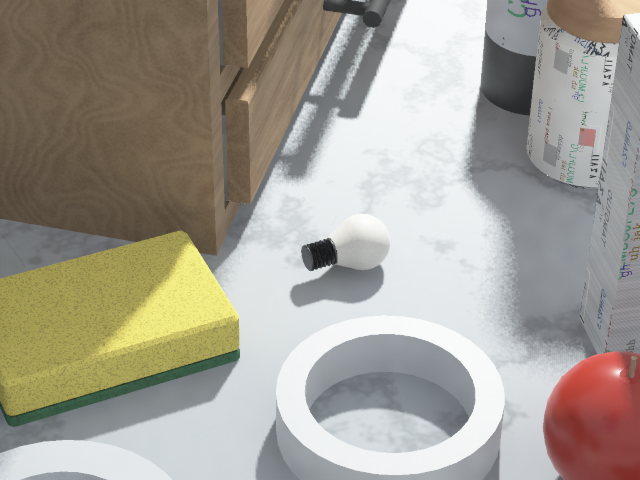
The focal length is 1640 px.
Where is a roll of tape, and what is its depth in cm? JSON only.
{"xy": [398, 354], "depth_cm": 76.5}
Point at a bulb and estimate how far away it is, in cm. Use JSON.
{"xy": [350, 245], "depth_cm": 81.3}
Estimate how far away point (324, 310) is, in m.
0.807
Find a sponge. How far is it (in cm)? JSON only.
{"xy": [110, 326], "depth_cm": 75.4}
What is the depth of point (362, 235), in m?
0.813
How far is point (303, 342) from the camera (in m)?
0.753
